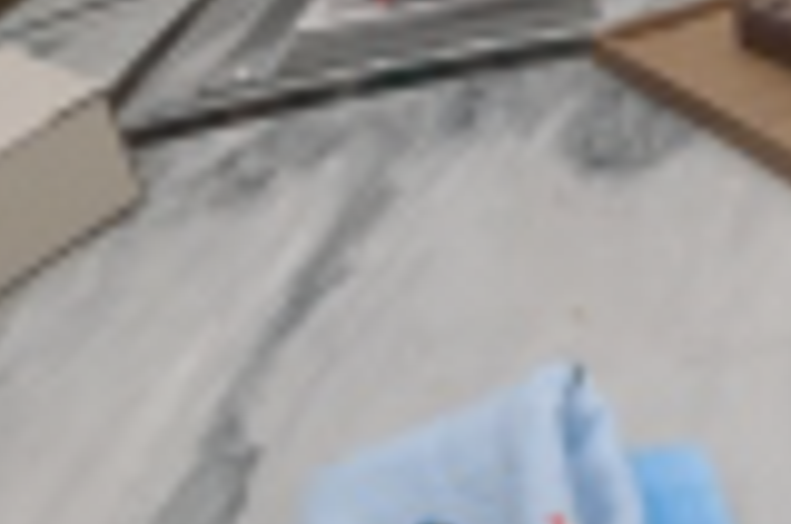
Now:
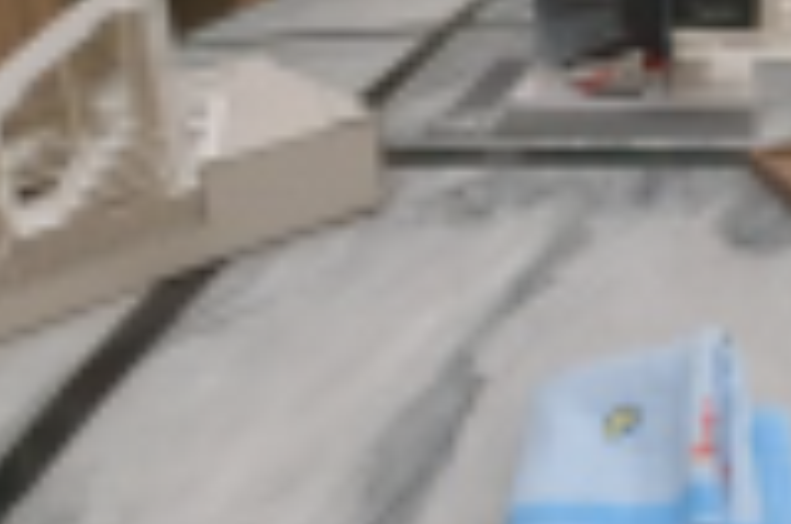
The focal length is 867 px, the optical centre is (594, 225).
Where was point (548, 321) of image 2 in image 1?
[341, 337]
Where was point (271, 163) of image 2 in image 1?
out of view
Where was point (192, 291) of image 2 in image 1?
out of view
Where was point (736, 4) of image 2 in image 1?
out of view
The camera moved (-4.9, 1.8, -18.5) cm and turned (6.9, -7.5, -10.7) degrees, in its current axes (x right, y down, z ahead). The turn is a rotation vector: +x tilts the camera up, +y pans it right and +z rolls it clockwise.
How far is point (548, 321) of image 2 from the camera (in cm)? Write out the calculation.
In image 1: (341, 337)
Lens distortion: too large to triangulate
Depth by eye ~ 58.8 cm
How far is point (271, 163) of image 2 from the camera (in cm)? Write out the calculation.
In image 1: out of view, so can't triangulate
Depth by eye ~ 69.1 cm
